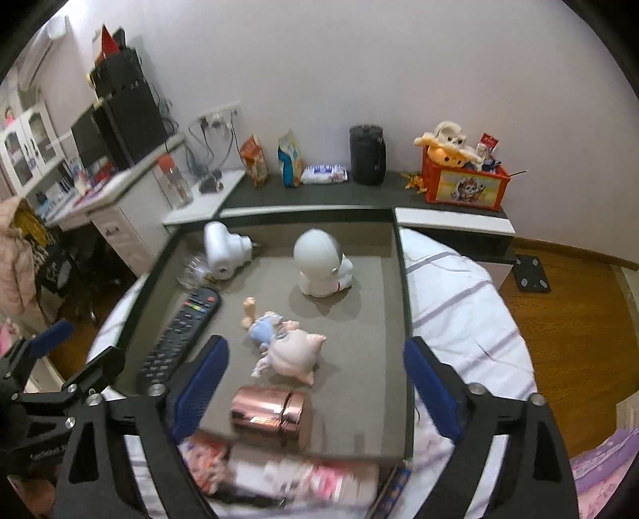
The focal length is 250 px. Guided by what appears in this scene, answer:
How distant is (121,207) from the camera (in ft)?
2.38

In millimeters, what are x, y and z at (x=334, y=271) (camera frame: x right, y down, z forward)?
(18, -2, 221)

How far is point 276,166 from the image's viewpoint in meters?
1.09

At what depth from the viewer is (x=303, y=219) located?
0.27 m

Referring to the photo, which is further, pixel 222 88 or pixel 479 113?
pixel 222 88

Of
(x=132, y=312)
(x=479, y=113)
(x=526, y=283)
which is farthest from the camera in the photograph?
(x=526, y=283)

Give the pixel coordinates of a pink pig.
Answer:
[286,343]

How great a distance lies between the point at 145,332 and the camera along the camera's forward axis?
0.23 m

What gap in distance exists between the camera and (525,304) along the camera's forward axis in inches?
34.72

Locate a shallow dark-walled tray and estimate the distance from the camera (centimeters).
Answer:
(402, 320), 19.0 centimeters

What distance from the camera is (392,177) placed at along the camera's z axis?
0.95m

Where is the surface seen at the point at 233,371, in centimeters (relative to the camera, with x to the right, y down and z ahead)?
(-7.7, 9.3, 21.5)

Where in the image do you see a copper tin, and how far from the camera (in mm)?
(271,413), 146 mm

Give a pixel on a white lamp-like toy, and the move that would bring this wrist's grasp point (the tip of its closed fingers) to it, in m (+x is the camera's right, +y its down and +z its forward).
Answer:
(224,249), offset (-0.102, -0.064, 0.132)

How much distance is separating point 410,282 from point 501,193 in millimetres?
800

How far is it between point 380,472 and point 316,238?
7.99 inches

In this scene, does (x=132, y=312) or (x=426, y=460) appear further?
(x=132, y=312)

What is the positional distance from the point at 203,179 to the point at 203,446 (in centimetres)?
122.7

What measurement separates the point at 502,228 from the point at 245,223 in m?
0.87

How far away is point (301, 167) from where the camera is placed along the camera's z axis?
101.2 cm

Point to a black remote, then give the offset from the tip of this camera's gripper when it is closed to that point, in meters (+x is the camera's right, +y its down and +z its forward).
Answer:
(179,335), offset (-0.146, 0.030, 0.103)

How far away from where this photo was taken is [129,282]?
1412 millimetres
